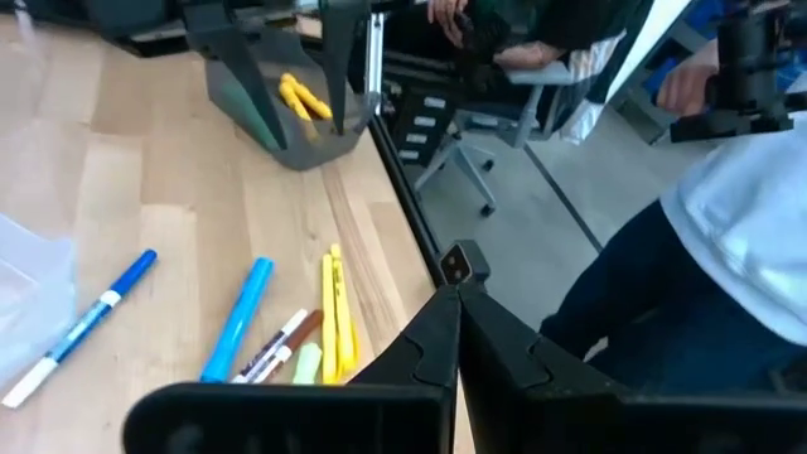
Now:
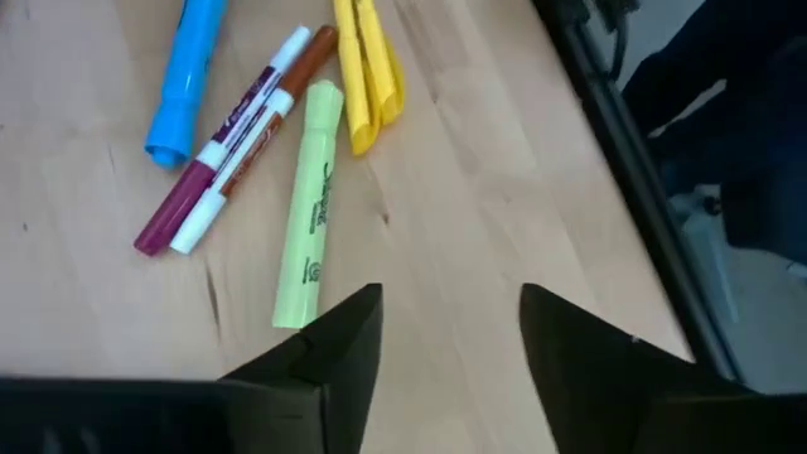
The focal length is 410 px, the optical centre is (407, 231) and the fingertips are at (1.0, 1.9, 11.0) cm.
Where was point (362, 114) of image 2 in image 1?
[332, 364]
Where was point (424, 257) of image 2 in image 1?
out of view
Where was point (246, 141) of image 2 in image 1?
[259, 376]
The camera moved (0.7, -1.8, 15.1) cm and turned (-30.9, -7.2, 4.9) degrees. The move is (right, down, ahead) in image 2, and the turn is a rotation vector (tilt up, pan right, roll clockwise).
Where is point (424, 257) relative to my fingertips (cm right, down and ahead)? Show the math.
In image 1: out of view, so can't triangulate
Depth ≈ 21.4 cm
Right of the camera = (x - centre x) × depth / focal length = (424 - 407) × 21.4 / 410 = 0.9 cm
Down from the camera = (y - centre y) × depth / focal length = (257 - 231) × 21.4 / 410 = 1.4 cm
From the fingertips = (right, down, depth) - fingertips = (0.9, 1.4, 21.4) - (1.0, 1.9, 11.0) = (-0.1, -0.5, 10.4) cm
Would the fingertips close on that exact spot? no
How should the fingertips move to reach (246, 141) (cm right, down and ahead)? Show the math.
In image 1: (259, 376)
Lens distortion: small
With the camera's turn undone = (259, 376) rotated by (30.9, 7.2, -4.9) degrees = (324, 156)
Disparity in x = 324 - 246 = 78 px
Pixels from centre = 324 - 407 = -83 px
Depth = (focal length × move right - pixels from centre × move ahead) / disparity = (410 × 0.7 - (-83) × 15.1) / 78 = (287 - (-1253.3)) / 78 = 1540.3 / 78 = 19.7 cm
Right of the camera = (x - centre x) × depth / focal length = (246 - 407) × 19.7 / 410 = -7.7 cm
Down from the camera = (y - centre y) × depth / focal length = (141 - 231) × 19.7 / 410 = -4.3 cm
From the fingertips = (right, down, depth) - fingertips = (-7.7, -4.3, 19.7) - (1.0, 1.9, 11.0) = (-8.7, -6.2, 8.7) cm
Would the fingertips close on that exact spot? no
